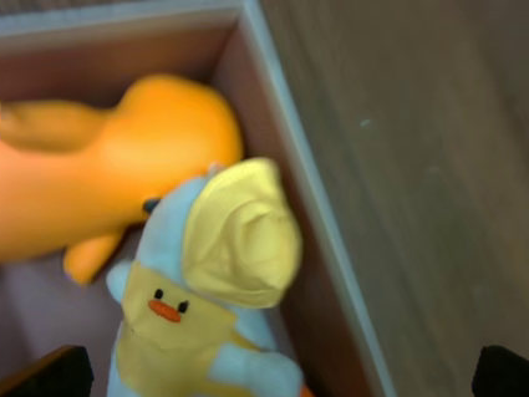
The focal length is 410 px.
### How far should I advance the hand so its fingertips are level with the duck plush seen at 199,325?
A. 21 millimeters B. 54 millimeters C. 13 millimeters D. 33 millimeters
B. 54 millimeters

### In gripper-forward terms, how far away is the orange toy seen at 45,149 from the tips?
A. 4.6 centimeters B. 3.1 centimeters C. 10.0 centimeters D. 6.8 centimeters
D. 6.8 centimeters

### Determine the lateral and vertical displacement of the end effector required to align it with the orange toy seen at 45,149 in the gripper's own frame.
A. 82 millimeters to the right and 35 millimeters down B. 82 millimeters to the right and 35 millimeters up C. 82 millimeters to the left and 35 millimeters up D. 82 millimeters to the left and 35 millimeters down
C. 82 millimeters to the left and 35 millimeters up

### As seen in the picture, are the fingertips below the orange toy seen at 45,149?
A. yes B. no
A. yes

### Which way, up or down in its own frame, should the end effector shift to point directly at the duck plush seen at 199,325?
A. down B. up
A. down

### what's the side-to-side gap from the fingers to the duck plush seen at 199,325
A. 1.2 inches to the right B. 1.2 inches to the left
B. 1.2 inches to the left

